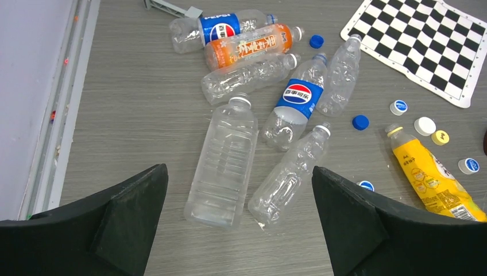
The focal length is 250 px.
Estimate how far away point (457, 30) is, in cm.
66.1
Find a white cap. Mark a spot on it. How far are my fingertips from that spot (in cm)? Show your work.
Where the fingertips would meet: at (238, 169), depth ≈ 14.9 cm
White cap: at (425, 126), depth ≈ 51.5 cm
Ahead = object depth − fingertip depth = 51.5 − 14.9 = 36.6 cm
Right of the fingertips ≈ 38.4 cm
Down from the fingertips ≈ -4.4 cm
Total distance = √(ahead² + right² + down²) = √(36.6² + 38.4² + (-4.4)²) = 53.2 cm
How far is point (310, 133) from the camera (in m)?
0.433
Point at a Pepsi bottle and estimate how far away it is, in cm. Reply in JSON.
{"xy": [285, 126], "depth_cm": 42.8}
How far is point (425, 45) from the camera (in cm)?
62.3
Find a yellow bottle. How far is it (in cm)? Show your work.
Location: (445, 198)
Edges: (416, 192), (444, 167)
Span in pixels = √((444 − 416)² + (192 − 167)²) = 38 px
Actual span ≈ 6.5 cm
Depth = focal length × actual span ÷ span in pixels = 250 × 6.5 ÷ 38 = 42.8 cm
